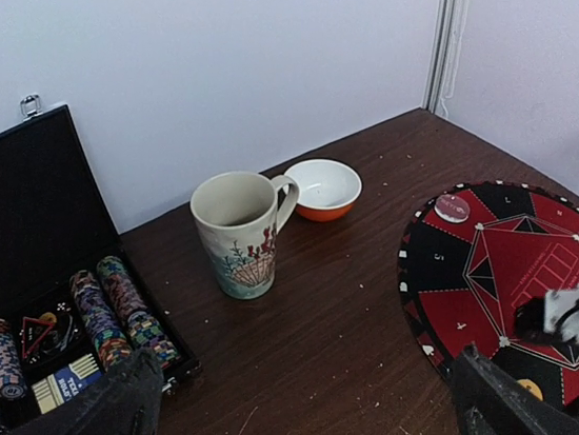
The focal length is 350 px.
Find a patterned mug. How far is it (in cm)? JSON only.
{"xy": [231, 232], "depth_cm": 33.4}
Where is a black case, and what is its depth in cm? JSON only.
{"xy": [34, 223], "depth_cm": 35.9}
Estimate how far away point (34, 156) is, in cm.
34.3
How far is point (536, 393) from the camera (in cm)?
30.3
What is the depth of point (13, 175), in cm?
32.9
